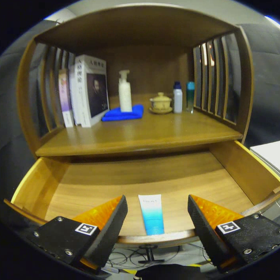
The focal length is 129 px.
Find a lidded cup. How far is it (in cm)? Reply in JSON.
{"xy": [161, 102], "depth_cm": 43.8}
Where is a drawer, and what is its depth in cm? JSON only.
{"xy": [247, 170], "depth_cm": 24.3}
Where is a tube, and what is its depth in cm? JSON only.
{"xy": [151, 214], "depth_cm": 21.7}
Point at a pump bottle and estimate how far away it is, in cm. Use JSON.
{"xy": [125, 91], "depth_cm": 41.3}
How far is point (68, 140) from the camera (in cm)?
27.7
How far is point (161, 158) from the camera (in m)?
0.395
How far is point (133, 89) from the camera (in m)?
0.507
